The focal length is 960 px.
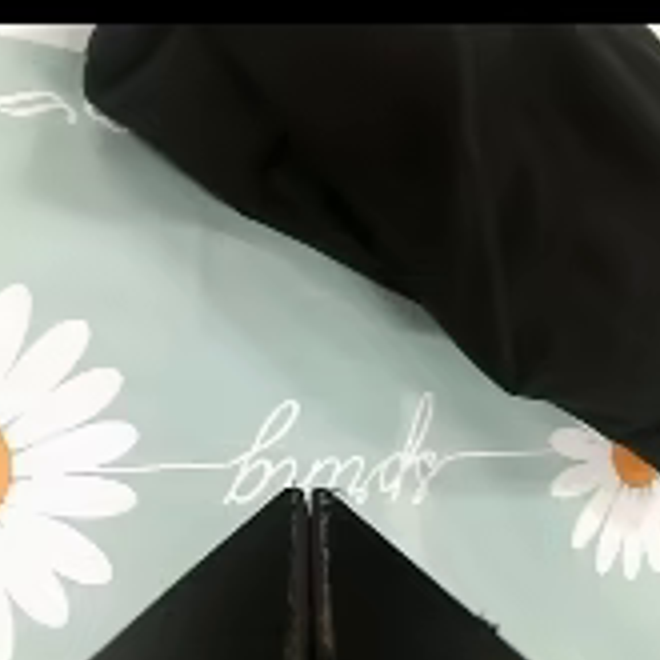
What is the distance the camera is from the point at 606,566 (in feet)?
1.43

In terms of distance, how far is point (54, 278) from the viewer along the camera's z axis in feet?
0.99

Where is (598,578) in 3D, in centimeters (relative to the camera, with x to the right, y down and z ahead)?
(12.2, 11.3, 43.2)

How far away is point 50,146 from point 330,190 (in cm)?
9.8

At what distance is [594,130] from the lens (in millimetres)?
365

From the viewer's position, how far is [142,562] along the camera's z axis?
0.31 m

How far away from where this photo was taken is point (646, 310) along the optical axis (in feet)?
1.25

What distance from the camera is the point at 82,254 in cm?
30.6

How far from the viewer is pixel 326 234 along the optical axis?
0.35m

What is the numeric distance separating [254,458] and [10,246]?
0.359 feet

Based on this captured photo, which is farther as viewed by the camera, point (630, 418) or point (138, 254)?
point (630, 418)

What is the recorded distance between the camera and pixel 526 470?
0.41m

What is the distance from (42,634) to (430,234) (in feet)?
0.61

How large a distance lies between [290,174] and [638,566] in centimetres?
25.3

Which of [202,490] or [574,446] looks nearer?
[202,490]

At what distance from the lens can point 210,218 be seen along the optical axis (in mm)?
332

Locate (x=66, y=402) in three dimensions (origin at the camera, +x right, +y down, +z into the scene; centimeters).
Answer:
(-8.3, 2.3, 30.1)

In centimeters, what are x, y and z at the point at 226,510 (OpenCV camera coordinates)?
(-3.6, 6.2, 33.0)

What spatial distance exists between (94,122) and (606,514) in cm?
28.2

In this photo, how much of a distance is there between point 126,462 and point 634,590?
26.0 cm
